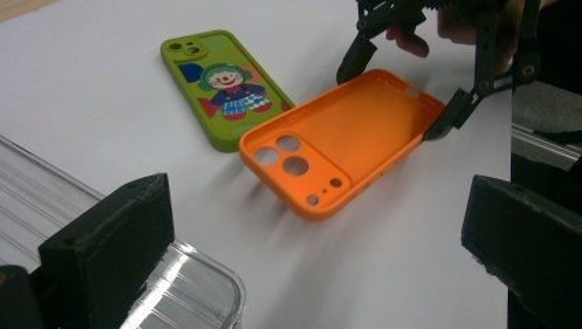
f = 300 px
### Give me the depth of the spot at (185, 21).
approx. 338 mm

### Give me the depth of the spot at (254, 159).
approx. 186 mm

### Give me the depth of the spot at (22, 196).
approx. 190 mm

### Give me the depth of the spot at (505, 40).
approx. 187 mm

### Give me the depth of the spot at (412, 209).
approx. 217 mm

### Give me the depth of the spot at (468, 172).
approx. 245 mm

